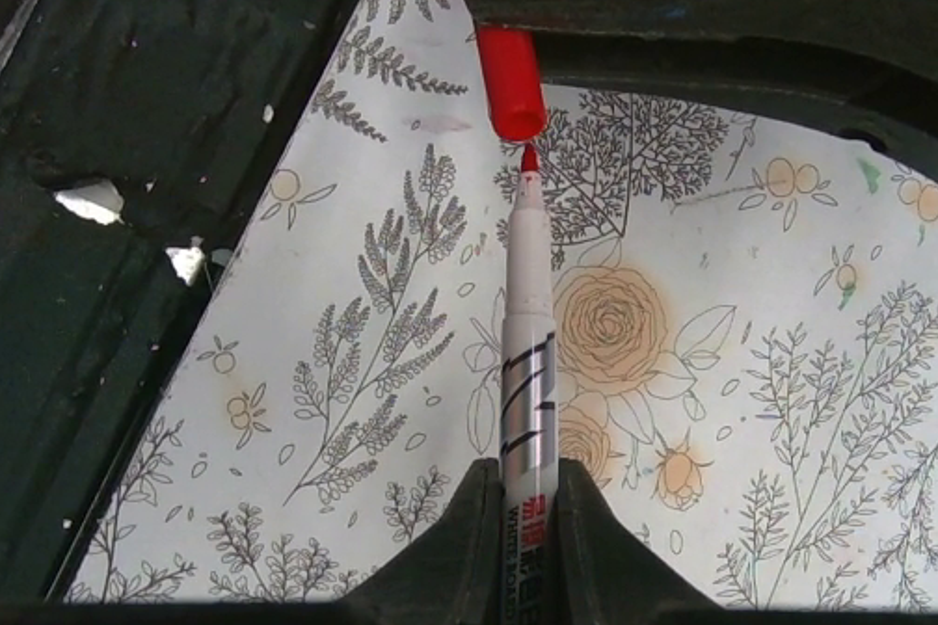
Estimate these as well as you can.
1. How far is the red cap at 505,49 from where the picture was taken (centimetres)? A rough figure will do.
14 cm
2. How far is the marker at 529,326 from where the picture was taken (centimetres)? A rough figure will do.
13 cm
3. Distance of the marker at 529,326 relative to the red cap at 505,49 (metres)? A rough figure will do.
0.06 m
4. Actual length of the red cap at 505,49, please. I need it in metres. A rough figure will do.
0.02 m
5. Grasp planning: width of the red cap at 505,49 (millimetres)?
10 mm
